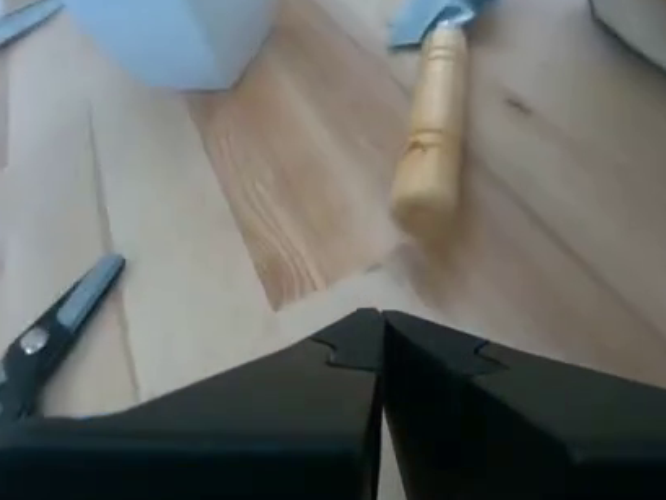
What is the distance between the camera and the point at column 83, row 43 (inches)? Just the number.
11.8
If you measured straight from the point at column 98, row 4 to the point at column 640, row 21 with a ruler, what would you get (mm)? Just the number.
190
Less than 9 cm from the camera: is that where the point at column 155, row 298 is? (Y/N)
N
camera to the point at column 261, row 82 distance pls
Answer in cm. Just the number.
22.6
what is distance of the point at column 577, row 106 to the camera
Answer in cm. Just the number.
16.9
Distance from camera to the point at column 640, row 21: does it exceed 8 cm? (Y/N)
Y
